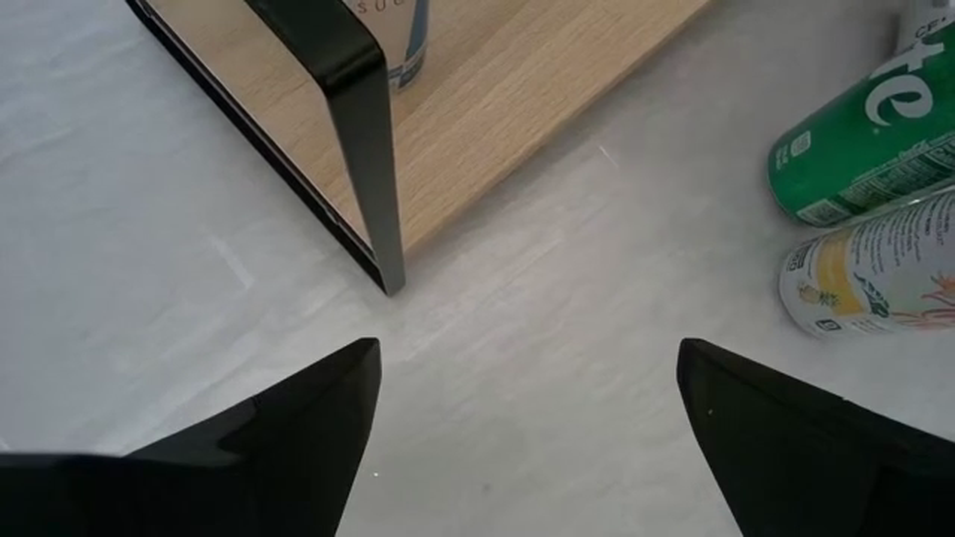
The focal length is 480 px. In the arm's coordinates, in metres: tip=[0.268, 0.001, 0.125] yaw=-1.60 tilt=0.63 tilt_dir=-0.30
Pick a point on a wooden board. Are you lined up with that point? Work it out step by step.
Wooden board: pixel (528, 57)
Going straight down, the gripper lands at: (452, 379)
Gap right in the picture ≈ 0.028 m
Gap up in the picture ≈ 0.146 m
Picture right, in the arm's axes = (cos(yaw), sin(yaw)) = (cos(-1.60), sin(-1.60)) = (-0.029, -1.000)
Picture up, in the arm's axes = (-sin(yaw), cos(yaw)) = (1.000, -0.029)
Move = gap right · picture right + gap up · picture up = 0.028 · (-0.029, -1.000) + 0.146 · (1.000, -0.029) = (0.145, -0.032) m
Goal = tip + move = (0.268, 0.001) + (0.145, -0.032) = (0.413, -0.031) m
Distance to move = √(0.145² + (-0.032)²) = 0.148 m
Lined up (within 0.02 m)? 0.148 ≥ 0.02, so no
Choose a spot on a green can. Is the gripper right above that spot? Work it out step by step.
Green can: pixel (863, 158)
Going straight down, the gripper lands at: (452, 379)
Gap right in the picture ≈ 0.183 m
Gap up in the picture ≈ 0.098 m
Picture right, in the arm's axes = (cos(yaw), sin(yaw)) = (cos(-1.60), sin(-1.60)) = (-0.029, -1.000)
Picture up, in the arm's axes = (-sin(yaw), cos(yaw)) = (1.000, -0.029)
Move = gap right · picture right + gap up · picture up = 0.183 · (-0.029, -1.000) + 0.098 · (1.000, -0.029) = (0.093, -0.186) m
Goal = tip + move = (0.268, 0.001) + (0.093, -0.186) = (0.361, -0.185) m
Distance to move = √(0.093² + (-0.186)²) = 0.208 m
Lined up (within 0.02 m)? 0.208 ≥ 0.02, so no
